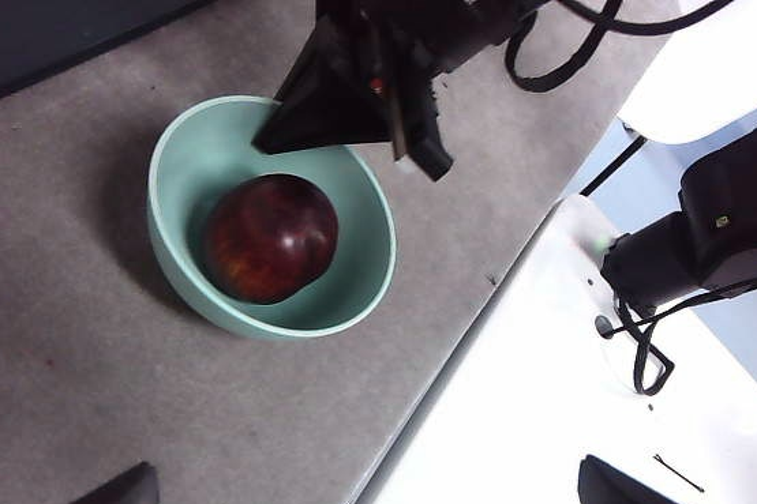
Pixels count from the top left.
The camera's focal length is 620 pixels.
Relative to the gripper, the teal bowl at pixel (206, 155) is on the left.
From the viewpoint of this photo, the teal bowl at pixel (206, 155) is 0.32 m away.
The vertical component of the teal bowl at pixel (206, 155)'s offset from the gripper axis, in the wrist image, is 0.04 m up.
